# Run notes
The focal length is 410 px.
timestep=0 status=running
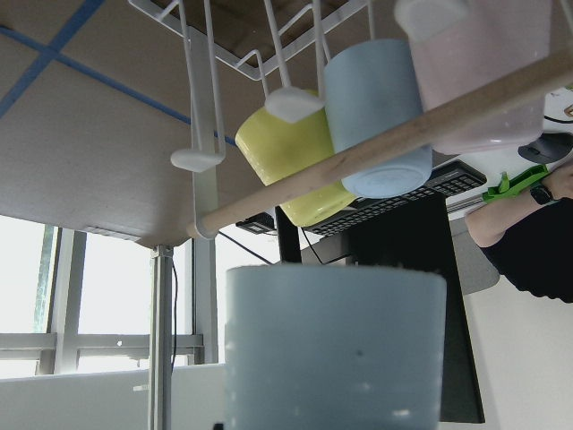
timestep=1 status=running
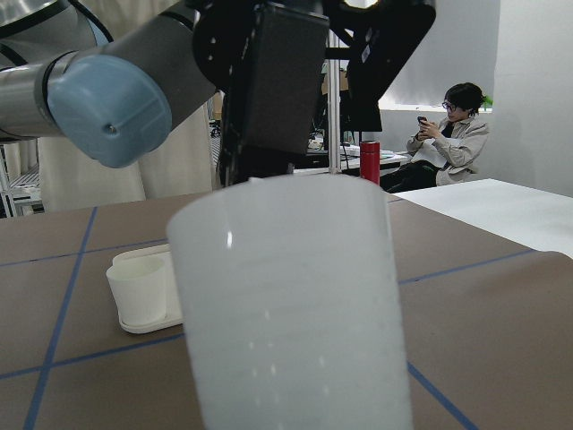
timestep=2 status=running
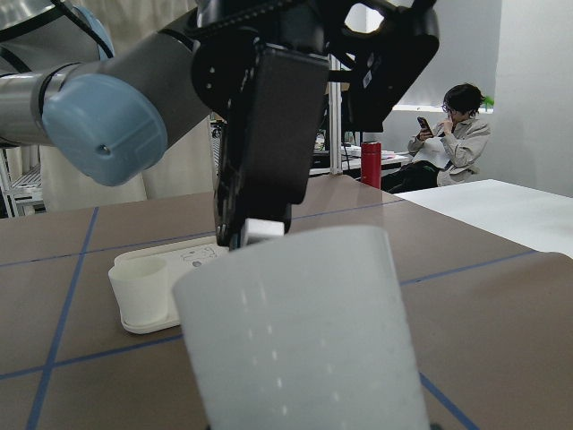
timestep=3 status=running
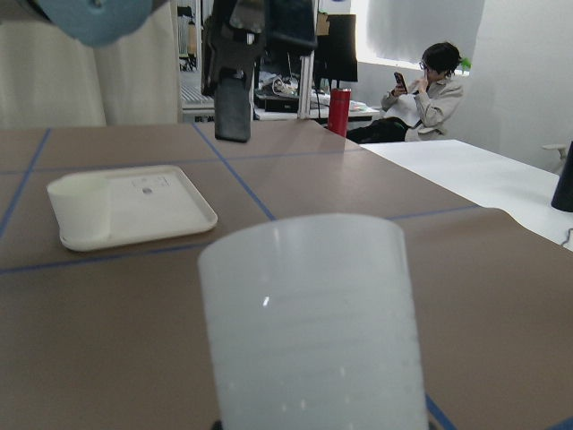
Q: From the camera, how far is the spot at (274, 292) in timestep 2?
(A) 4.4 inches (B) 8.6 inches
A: A
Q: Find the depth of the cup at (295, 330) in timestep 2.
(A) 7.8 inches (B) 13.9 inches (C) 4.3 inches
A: C
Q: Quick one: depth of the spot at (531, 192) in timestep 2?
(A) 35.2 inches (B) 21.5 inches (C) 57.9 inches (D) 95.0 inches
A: C
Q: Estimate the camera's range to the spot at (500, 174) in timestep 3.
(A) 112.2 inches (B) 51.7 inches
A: B
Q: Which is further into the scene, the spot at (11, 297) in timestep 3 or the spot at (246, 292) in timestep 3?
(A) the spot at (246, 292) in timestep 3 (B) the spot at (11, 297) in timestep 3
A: B
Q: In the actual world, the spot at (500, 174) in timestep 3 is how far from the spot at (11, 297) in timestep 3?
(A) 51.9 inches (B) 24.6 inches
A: A
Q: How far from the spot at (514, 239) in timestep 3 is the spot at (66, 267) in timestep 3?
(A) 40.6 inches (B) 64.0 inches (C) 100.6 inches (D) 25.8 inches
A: D
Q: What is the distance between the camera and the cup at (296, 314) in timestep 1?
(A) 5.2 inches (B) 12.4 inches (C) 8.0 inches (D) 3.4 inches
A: A
